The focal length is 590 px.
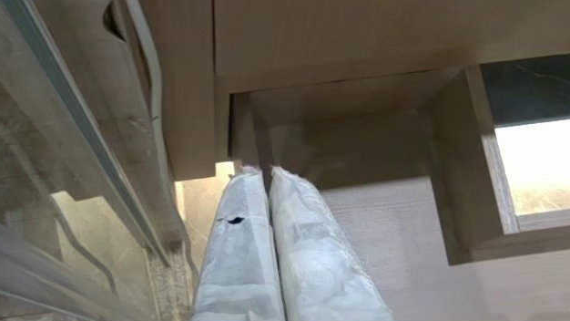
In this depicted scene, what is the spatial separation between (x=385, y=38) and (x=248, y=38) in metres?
0.129

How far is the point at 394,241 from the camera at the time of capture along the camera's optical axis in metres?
0.771

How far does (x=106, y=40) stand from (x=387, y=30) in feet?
0.860

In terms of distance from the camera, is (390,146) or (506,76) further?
(506,76)

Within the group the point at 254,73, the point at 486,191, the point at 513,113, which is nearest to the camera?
the point at 254,73

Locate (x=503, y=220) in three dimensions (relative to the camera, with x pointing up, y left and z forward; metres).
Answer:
(-0.067, -0.232, 0.666)

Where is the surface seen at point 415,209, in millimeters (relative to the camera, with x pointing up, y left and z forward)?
(-66, -165, 788)

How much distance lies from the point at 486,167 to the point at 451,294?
0.175m

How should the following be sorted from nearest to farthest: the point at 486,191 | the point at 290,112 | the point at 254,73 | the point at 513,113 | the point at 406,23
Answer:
the point at 406,23
the point at 254,73
the point at 486,191
the point at 290,112
the point at 513,113

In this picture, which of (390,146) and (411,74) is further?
(390,146)

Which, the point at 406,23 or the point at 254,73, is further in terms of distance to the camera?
the point at 254,73

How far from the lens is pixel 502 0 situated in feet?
1.719

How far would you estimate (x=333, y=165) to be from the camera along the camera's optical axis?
0.794 meters

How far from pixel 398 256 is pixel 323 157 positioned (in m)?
0.160

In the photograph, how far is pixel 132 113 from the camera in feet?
1.569

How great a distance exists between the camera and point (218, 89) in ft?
2.038

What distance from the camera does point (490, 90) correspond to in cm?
88.7

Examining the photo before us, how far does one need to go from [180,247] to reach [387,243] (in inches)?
13.97

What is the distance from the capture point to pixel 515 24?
57.7 centimetres

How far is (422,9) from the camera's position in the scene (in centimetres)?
51.3

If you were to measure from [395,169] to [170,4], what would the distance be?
0.451 m

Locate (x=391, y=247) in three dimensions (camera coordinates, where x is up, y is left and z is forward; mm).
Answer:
(-113, -131, 768)

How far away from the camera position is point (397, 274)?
2.488 ft
